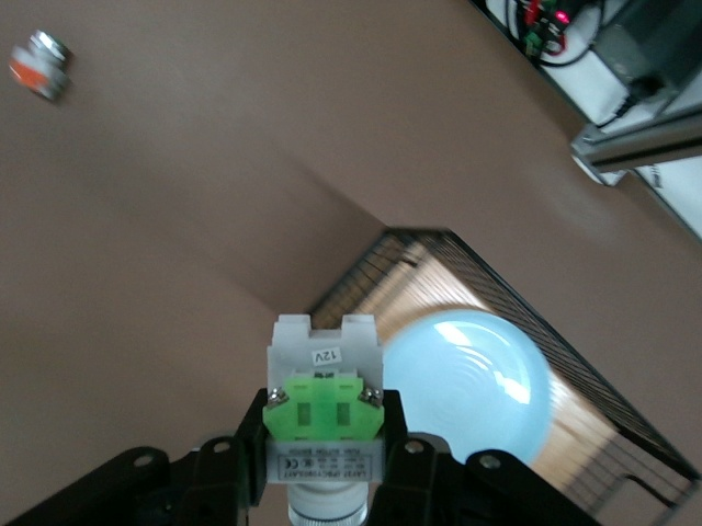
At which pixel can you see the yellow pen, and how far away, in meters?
I don't see a yellow pen.
